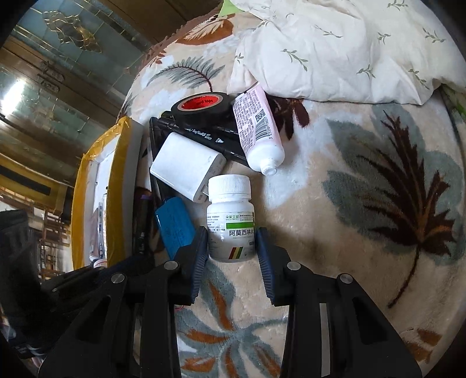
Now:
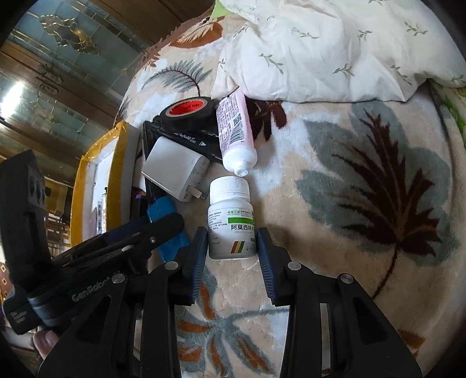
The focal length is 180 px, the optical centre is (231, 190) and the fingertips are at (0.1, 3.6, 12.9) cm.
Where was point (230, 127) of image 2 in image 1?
[252, 123]
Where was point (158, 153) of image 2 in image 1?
[169, 151]
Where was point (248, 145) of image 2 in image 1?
[277, 142]
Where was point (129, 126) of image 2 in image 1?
[133, 122]
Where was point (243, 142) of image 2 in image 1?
[271, 138]
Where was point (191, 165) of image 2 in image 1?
[207, 164]
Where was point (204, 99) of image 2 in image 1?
[218, 94]
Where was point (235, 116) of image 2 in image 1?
[257, 111]
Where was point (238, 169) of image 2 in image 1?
[266, 168]
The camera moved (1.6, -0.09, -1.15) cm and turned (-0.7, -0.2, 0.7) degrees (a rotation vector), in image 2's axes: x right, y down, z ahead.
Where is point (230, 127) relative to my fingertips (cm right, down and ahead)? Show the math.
Match in image 1: (252, 123)
Lens distortion: small
Corrected for the turn = (252, 123) rotated by (0.7, 0.2, -0.7) degrees = (252, 120)
Parallax in x = 252 - 230 = 22 px
Pixels from centre = 252 - 231 = 21 px
Depth = (focal length * move right - pixels from centre * move ahead) / parallax = (180 * 1.6 - 21 * (-1.15)) / 22 = (288 - (-24.15)) / 22 = 312.15 / 22 = 14.2 cm
Right of the camera: about -0.1 cm
Down from the camera: about -5.2 cm
From the fingertips = (right, down, depth) - fingertips = (-0.1, -5.2, 14.2) - (0.1, 3.6, 12.9) = (-0.2, -8.8, 1.3) cm
Between the fingers? no
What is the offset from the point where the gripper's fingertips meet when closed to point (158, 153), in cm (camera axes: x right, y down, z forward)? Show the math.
Match in image 1: (169, 151)
Lens distortion: too large to triangulate
Depth by eye: about 16.1 cm
Right of the camera: about -7.0 cm
Down from the camera: about -3.5 cm
From the fingertips = (right, down, depth) - fingertips = (-7.0, -3.5, 16.1) - (0.1, 3.6, 12.9) = (-7.1, -7.1, 3.2) cm
Between the fingers? no
